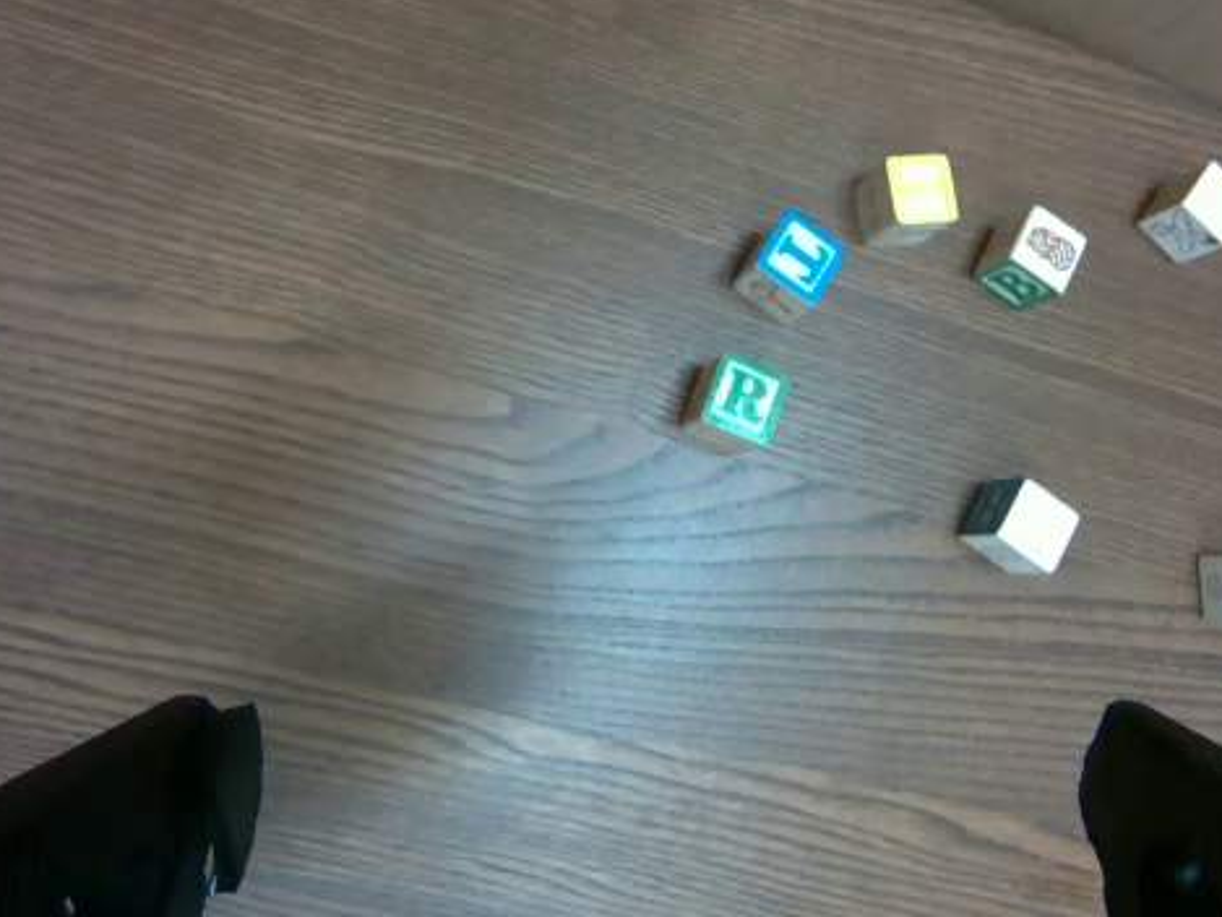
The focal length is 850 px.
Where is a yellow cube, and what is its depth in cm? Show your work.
Pixel: (908, 191)
Opposite edges: (857, 208), (955, 192)
Apparent size = sqrt((955 - 857)**2 + (208 - 192)**2) = 99 px
Real size ~ 4.1 cm
Depth = focal length * real size / apparent size = 850 * 4.1 / 99 = 35.2 cm
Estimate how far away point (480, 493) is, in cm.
33.8
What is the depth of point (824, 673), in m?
0.360
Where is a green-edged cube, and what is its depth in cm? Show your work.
Pixel: (733, 410)
Opposite edges: (721, 450), (750, 364)
Apparent size = sqrt((750 - 721)**2 + (450 - 364)**2) = 91 px
Real size ~ 3.7 cm
Depth = focal length * real size / apparent size = 850 * 3.7 / 91 = 34.6 cm
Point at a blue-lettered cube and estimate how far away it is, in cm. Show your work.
Pixel: (785, 277)
Opposite edges: (763, 309), (822, 230)
Apparent size = sqrt((822 - 763)**2 + (309 - 230)**2) = 99 px
Real size ~ 4.0 cm
Depth = focal length * real size / apparent size = 850 * 4.0 / 99 = 34.3 cm
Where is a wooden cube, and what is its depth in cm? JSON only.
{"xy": [1197, 212], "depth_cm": 39.4}
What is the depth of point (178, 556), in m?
0.312
